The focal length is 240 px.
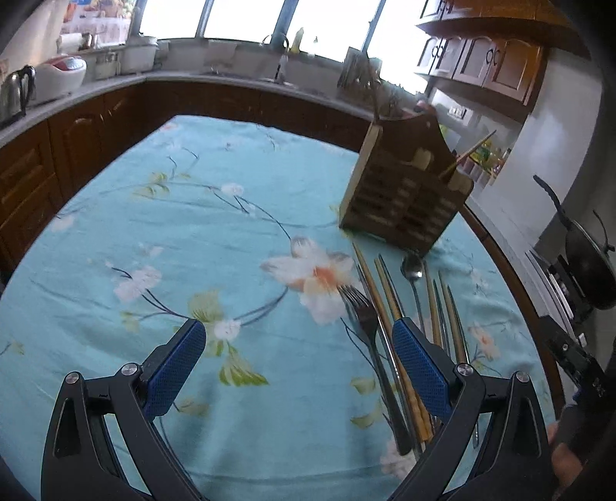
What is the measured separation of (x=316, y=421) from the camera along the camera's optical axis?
0.133 metres

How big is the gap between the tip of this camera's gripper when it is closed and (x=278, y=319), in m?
0.059

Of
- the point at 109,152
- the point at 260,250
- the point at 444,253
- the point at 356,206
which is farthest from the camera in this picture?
the point at 109,152

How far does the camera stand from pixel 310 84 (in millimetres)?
1378

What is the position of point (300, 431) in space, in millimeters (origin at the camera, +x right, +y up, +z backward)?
(2, -117, -125)

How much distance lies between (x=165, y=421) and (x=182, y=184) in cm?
26.7

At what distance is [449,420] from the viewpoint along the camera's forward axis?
44mm

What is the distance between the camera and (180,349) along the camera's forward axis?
8.7 cm

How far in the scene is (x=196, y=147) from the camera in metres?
0.363

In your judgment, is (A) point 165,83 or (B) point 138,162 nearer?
(B) point 138,162

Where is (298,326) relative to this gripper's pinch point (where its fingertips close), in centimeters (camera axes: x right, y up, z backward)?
(0.2, -2.4, -5.4)

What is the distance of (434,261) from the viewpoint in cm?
31.4

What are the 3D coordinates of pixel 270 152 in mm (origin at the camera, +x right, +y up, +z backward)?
(-49, 191, -419)

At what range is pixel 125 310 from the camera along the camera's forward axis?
145 mm

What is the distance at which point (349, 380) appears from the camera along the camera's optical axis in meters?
0.161

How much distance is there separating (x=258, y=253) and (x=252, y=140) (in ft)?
1.050

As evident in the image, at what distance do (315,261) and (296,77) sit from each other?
1.659 metres

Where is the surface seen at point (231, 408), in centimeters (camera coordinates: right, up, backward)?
(-4.2, -9.9, -12.5)

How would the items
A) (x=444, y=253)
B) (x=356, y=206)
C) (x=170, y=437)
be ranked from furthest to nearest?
(x=444, y=253) > (x=356, y=206) > (x=170, y=437)

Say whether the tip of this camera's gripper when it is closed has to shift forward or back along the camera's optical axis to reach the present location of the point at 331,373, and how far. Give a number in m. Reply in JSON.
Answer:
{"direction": "forward", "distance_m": 0.032}

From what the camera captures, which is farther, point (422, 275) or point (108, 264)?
point (422, 275)

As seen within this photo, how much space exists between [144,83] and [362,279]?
1.470 metres

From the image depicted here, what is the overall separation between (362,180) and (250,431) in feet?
0.861

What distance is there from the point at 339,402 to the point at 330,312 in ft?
0.261

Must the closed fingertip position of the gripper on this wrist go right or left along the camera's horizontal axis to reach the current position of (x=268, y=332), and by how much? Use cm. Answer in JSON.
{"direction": "left", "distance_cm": 2.2}

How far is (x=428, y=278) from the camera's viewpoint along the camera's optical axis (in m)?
0.282

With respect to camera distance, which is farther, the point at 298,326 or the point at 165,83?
the point at 165,83
